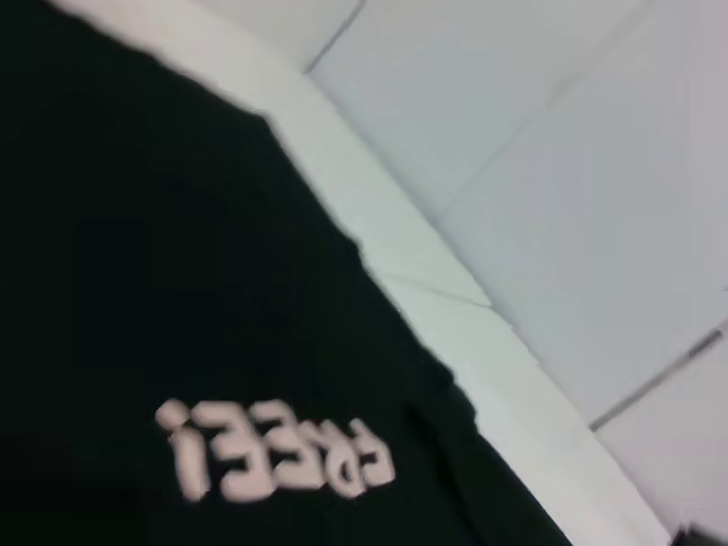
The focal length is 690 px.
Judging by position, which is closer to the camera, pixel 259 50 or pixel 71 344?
pixel 71 344

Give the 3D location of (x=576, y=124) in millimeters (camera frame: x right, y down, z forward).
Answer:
(303, -211, 963)

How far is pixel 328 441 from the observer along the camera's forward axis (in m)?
0.402

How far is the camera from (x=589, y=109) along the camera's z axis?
955 millimetres

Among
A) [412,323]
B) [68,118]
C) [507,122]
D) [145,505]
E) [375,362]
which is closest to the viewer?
[145,505]

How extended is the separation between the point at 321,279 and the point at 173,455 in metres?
0.283

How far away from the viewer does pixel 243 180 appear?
0.605 m

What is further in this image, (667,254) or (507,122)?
(507,122)

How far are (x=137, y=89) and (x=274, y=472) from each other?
0.370 meters

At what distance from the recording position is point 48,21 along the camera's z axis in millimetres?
546

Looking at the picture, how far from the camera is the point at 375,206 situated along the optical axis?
902mm

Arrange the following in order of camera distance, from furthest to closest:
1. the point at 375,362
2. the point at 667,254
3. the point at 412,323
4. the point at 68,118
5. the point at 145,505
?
the point at 667,254 > the point at 412,323 > the point at 375,362 > the point at 68,118 > the point at 145,505

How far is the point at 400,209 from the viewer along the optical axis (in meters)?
0.991

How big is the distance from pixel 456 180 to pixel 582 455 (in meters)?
0.449

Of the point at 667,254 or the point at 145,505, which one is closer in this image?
the point at 145,505

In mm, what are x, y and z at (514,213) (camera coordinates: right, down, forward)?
(226, -92, 992)

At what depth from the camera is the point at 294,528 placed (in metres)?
0.328

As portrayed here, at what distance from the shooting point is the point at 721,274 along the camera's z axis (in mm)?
842

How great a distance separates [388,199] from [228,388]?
0.642 meters

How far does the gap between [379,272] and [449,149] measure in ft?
1.356

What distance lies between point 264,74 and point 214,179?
0.464 meters

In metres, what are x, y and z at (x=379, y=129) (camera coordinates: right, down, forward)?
(0.038, -0.243, 1.133)

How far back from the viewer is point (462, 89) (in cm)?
106.3
